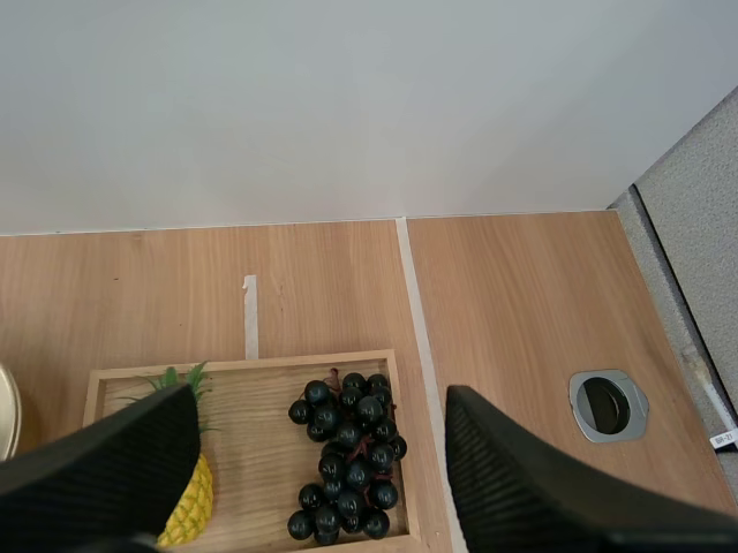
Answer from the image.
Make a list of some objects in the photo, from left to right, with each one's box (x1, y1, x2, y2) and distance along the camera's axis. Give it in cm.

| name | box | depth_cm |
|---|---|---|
| wooden tray | [84, 350, 421, 553] | 37.5 |
| yellow toy pineapple | [149, 363, 213, 547] | 30.8 |
| black grape bunch | [287, 369, 407, 545] | 35.5 |

